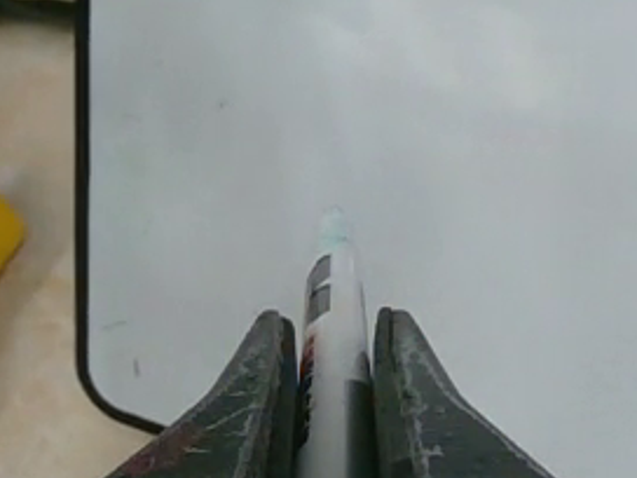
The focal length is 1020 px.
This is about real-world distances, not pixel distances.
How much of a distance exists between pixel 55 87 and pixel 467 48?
296mm

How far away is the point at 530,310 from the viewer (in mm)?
300

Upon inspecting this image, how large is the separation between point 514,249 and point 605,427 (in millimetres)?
61

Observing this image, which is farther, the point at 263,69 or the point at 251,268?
the point at 251,268

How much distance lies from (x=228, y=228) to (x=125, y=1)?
3.15 inches

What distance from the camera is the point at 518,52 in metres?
0.275

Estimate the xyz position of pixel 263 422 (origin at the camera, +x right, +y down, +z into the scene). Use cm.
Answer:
(-0.5, 1.8, 10.1)

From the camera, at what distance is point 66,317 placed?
0.443 metres

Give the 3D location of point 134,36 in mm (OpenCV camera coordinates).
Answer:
(-58, -65, 325)

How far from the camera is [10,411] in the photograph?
421 millimetres

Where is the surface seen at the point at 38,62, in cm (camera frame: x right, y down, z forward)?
(-14.5, -9.2, 53.0)

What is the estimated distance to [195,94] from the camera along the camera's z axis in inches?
12.72

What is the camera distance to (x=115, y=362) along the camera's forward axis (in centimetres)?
38.0

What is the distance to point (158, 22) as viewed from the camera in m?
0.320

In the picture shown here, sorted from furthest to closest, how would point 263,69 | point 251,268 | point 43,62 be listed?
1. point 43,62
2. point 251,268
3. point 263,69

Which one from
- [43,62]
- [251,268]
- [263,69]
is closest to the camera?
[263,69]

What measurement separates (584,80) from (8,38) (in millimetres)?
365

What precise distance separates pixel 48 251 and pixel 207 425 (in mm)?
379

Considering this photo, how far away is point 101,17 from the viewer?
32.8cm

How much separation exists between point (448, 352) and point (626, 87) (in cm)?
10.0

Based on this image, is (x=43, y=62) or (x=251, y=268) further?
(x=43, y=62)

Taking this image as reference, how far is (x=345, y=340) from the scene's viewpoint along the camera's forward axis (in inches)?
5.75
